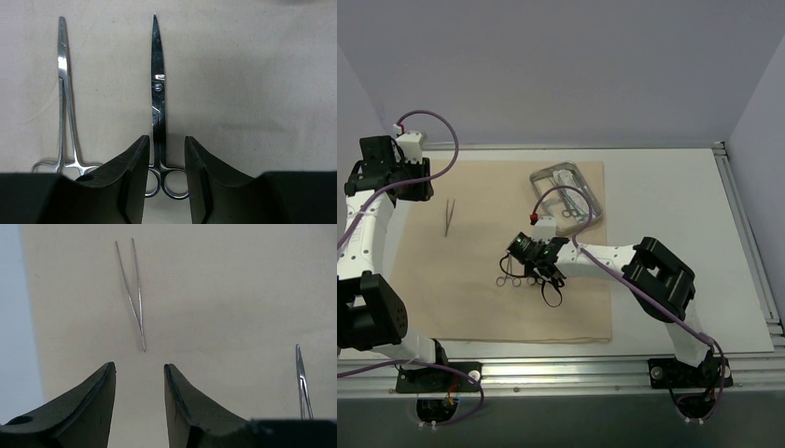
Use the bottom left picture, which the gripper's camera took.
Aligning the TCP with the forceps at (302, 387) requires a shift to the right.
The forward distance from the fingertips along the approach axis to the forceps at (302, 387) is 4 in.
